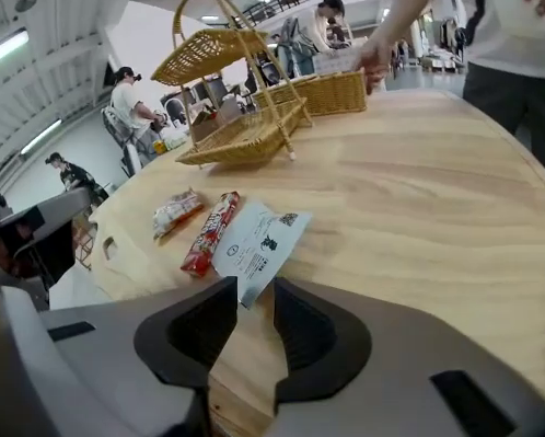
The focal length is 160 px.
point-to-point distance the white packet @ x=262, y=242–the point at x=152, y=162:
38.4 inches
Distance (the point at x=347, y=100, the point at x=195, y=216):
15.7 inches
the white packet @ x=262, y=242 distance from lens:
5.9 inches
farther one between the point at x=195, y=216 and the point at x=347, y=100:
The point at x=347, y=100
farther from camera (the point at x=152, y=162 vs the point at x=298, y=335):
The point at x=152, y=162
depth to the point at x=122, y=140:
43.6 inches
estimated depth of the point at x=245, y=313:
4.7 inches
estimated 3D distance, the point at x=122, y=140 to the point at x=245, y=313:
74.8 inches
